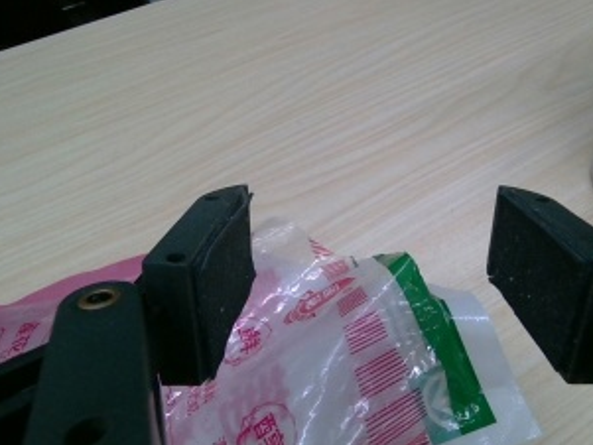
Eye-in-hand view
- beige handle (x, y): Not visible
